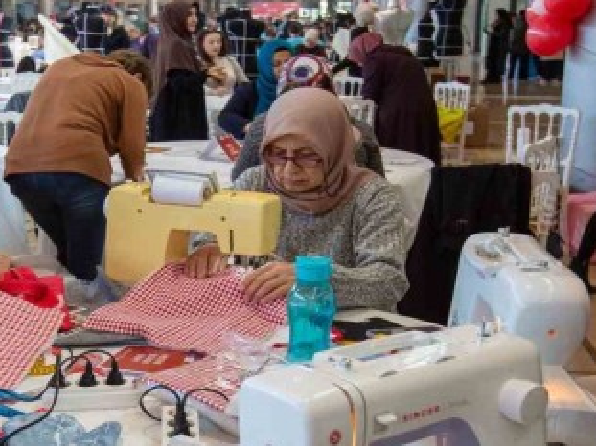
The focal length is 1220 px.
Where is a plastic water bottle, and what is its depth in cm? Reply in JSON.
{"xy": [311, 309], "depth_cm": 231.9}
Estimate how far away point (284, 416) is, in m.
1.544
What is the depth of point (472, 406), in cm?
164.7
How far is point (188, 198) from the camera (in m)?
2.774
